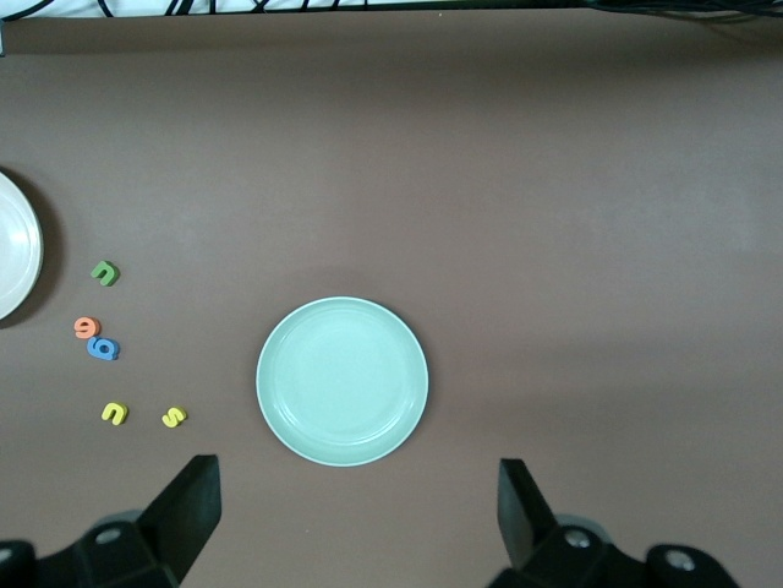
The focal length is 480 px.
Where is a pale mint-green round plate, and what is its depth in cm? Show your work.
Pixel: (340, 376)
Endpoints: (257, 381), (427, 381)
Apparent size = 427 - 257 = 170 px
Physical size ≈ 19.7 cm
Distance from the camera = focal length * physical size / apparent size = 480 * 19.7 / 170 = 55.6 cm
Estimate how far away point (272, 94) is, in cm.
55.3
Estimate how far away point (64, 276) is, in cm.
56.4
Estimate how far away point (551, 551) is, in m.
0.101
